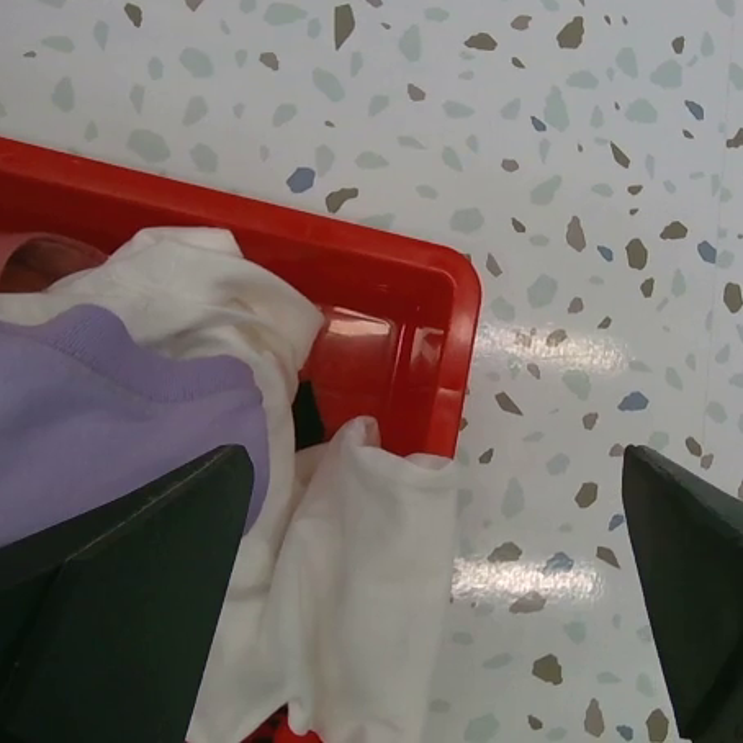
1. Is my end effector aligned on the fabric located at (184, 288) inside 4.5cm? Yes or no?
No.
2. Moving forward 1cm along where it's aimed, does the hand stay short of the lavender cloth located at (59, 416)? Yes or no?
Yes.
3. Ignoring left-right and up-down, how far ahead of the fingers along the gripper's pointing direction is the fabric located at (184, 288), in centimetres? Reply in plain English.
9.9cm from the fingertips.
